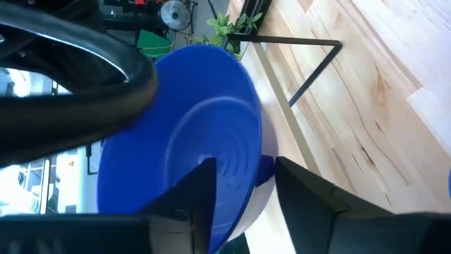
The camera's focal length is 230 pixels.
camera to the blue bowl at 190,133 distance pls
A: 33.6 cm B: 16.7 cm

B

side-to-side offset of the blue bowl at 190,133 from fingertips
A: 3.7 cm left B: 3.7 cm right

A

